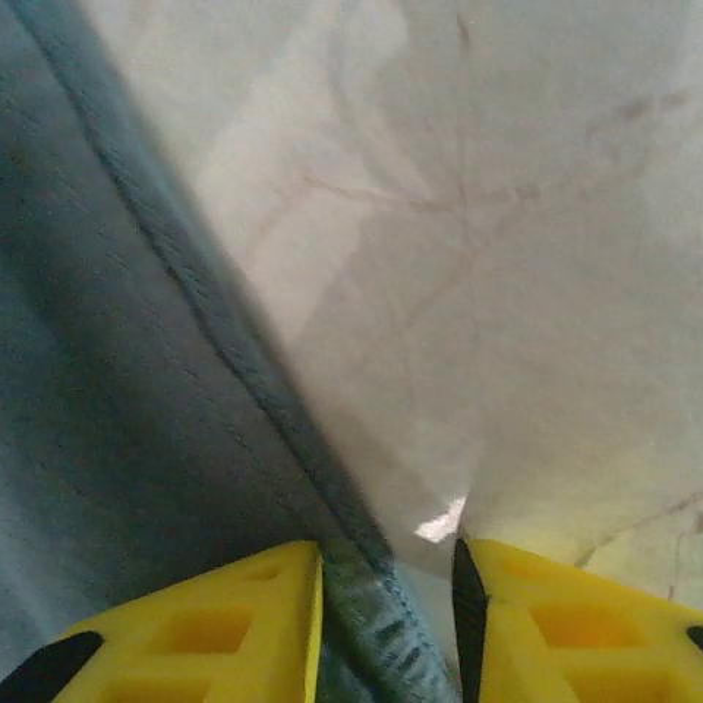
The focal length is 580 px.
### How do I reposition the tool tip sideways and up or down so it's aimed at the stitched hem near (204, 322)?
Approximately 1.0 inches left and 1.6 inches up.

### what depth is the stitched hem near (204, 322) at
It's about 3.1 inches away.

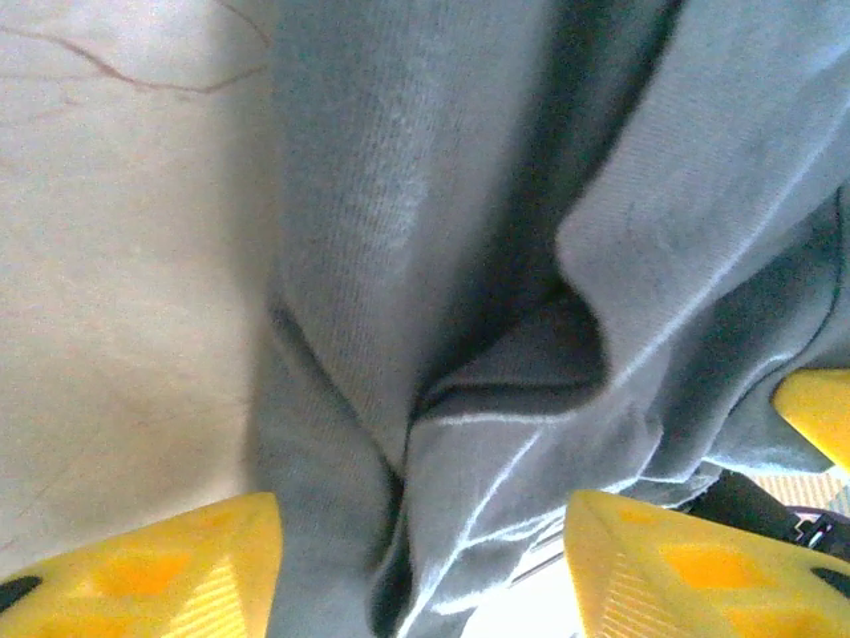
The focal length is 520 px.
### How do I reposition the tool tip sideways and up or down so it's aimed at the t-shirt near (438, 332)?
Approximately 0.1 inches right and 1.3 inches up.

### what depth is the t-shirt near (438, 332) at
It's about 3.3 inches away.

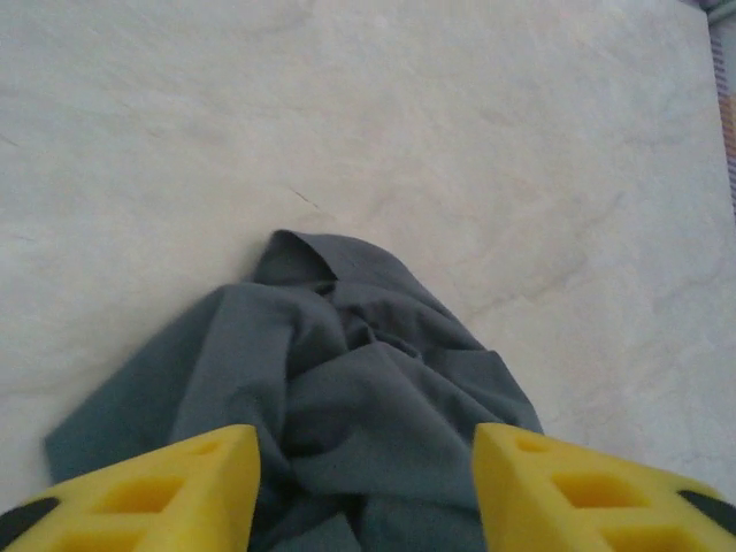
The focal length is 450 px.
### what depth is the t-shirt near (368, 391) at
It's about 8.3 inches away.

